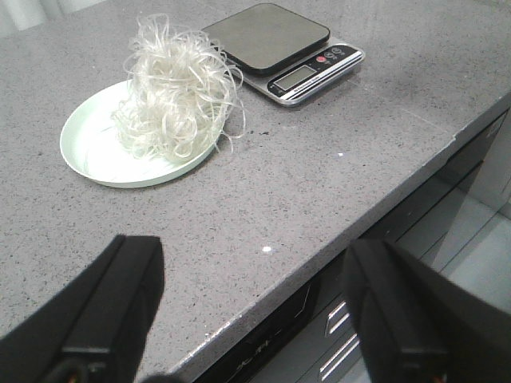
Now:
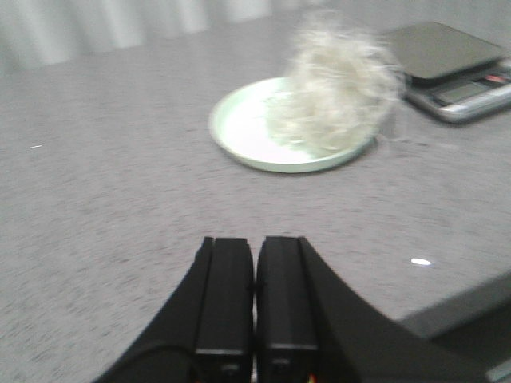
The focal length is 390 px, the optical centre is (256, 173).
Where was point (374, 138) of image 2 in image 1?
[223, 135]
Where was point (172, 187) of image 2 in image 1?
[29, 224]
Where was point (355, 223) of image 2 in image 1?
[212, 225]
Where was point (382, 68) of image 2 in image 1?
[218, 72]
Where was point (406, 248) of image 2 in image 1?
[255, 239]
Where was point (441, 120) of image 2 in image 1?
[281, 106]
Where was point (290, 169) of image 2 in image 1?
[147, 183]
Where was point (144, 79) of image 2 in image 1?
out of view
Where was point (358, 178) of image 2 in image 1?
[213, 178]
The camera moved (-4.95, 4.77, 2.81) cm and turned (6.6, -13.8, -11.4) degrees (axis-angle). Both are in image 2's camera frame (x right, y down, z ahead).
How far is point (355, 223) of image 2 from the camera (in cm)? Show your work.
Same point in image 1: (212, 225)
Lens distortion: small
Without the rotation = (212, 225) rotated by (-6.6, 13.8, 11.4) degrees = (292, 271)
Parallax in x = 292 - 355 = -63 px
Pixels from centre = 292 - 256 = 36 px
Depth = (focal length * move right - pixels from centre * move ahead) / parallax = (390 * (-4.95) - 36 * 2.81) / (-63) = (-1930.5 - 101.16) / (-63) = -2031.66 / (-63) = 32.2 cm
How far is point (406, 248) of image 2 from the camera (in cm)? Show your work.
Same point in image 1: (255, 239)
Lens distortion: small
Without the rotation = (255, 239) rotated by (-6.6, 13.8, 11.4) degrees = (333, 297)
Parallax in x = 333 - 406 = -73 px
Pixels from centre = 333 - 256 = 77 px
Depth = (focal length * move right - pixels from centre * move ahead) / parallax = (390 * (-4.95) - 77 * 2.81) / (-73) = (-1930.5 - 216.37) / (-73) = -2146.87 / (-73) = 29.4 cm
